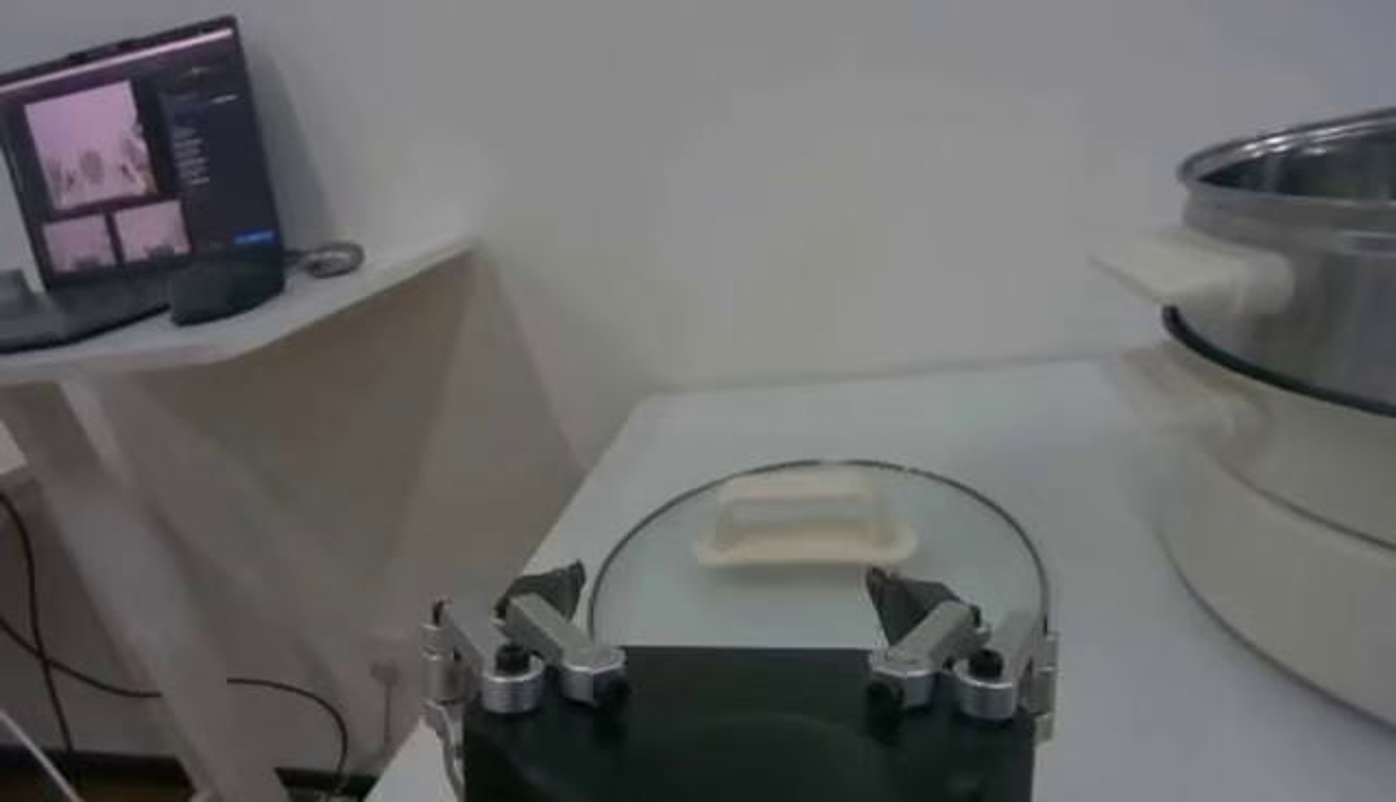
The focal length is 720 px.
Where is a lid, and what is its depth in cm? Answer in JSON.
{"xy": [738, 567], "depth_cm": 47.7}
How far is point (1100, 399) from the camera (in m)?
0.600
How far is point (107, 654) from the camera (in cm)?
123.4
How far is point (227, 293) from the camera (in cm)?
54.8
